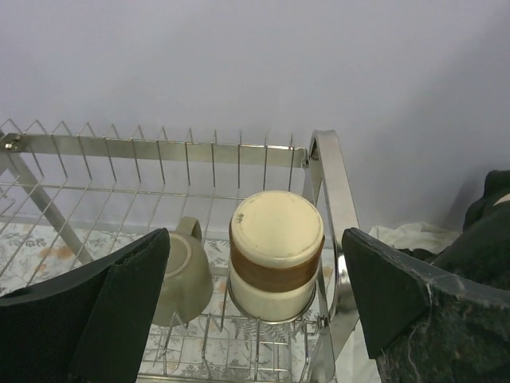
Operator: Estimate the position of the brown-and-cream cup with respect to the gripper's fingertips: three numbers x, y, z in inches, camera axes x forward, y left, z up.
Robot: (2.1, -0.5, -0.7)
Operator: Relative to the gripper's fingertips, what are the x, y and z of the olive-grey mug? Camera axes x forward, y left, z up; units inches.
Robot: (3.0, 2.1, -1.6)
